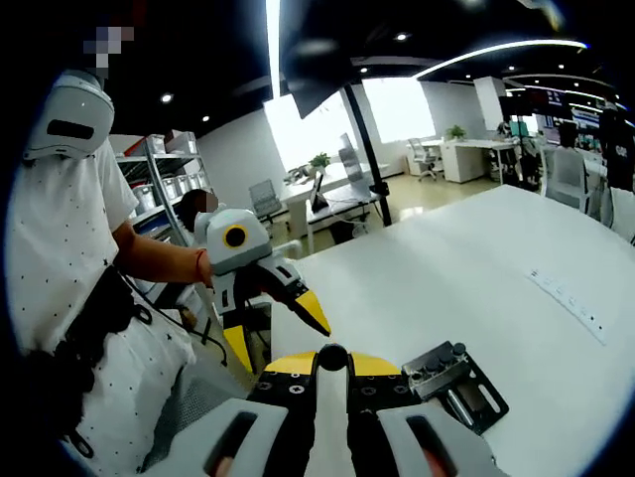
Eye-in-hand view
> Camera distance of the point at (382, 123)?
The depth is 409.6 centimeters.
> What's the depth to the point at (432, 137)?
425.1 centimeters.
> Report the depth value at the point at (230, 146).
Around 390.5 centimeters.
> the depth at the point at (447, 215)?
Looks like 67.9 centimeters.
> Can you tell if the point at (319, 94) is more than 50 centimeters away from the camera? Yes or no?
Yes
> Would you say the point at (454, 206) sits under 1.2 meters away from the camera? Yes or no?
Yes
